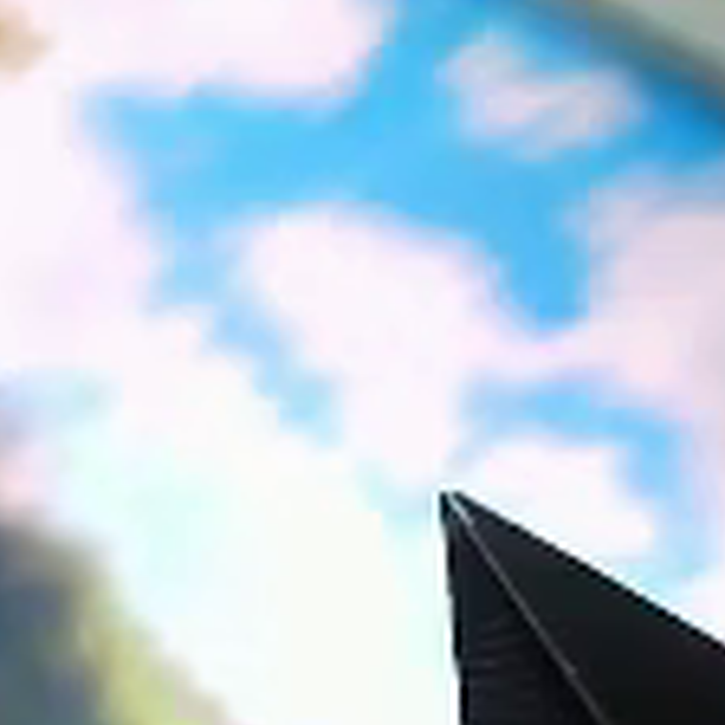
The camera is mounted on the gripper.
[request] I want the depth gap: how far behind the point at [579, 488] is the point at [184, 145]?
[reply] Roughly 0.135 m.
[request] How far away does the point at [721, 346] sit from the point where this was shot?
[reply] Around 0.849 m.
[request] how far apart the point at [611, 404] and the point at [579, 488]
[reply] roughly 0.063 m
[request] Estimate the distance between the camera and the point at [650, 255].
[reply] Roughly 0.894 m.
